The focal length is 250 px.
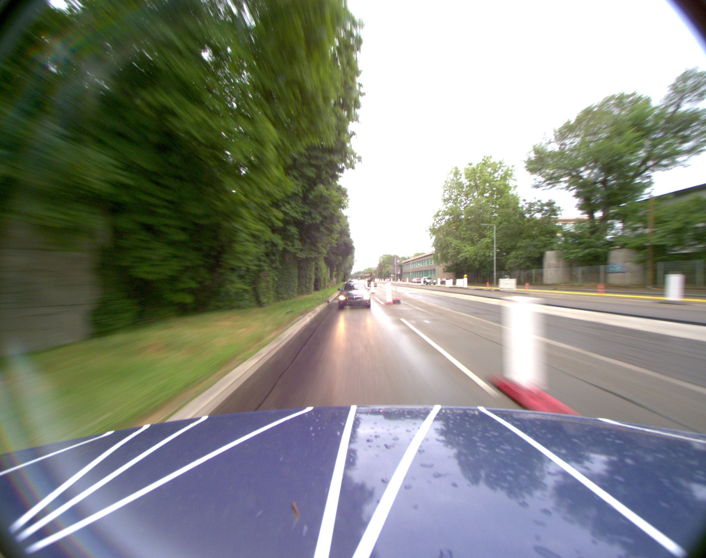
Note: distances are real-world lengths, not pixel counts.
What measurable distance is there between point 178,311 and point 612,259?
3898cm

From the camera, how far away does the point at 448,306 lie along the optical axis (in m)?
14.8

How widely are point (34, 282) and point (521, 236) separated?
5231 cm

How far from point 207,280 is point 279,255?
7713mm

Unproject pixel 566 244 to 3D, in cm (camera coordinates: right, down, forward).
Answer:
(2752, -481, 3222)

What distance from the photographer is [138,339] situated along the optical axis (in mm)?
6244

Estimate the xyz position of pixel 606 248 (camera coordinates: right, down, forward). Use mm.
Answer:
(27713, -3608, 27275)

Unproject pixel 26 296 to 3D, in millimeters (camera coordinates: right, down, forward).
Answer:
(-8384, 377, 6346)

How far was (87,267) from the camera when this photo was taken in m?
6.96

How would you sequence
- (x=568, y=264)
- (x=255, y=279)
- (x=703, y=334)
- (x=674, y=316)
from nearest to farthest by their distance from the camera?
(x=703, y=334), (x=674, y=316), (x=255, y=279), (x=568, y=264)

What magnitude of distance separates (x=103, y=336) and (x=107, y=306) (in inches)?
37.3

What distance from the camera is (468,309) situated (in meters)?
12.9

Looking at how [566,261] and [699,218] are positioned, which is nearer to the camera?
[699,218]

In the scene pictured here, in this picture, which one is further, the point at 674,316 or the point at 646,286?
the point at 646,286

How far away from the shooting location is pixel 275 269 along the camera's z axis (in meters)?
14.9

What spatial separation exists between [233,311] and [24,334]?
20.3ft

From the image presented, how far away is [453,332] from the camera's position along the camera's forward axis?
311 inches

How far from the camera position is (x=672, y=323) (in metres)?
7.59

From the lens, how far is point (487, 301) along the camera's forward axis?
1681cm

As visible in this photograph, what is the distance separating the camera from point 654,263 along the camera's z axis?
72.7 ft

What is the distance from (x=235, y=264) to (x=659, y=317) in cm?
1441

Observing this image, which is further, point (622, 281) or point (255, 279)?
point (622, 281)

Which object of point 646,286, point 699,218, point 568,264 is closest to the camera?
point 699,218
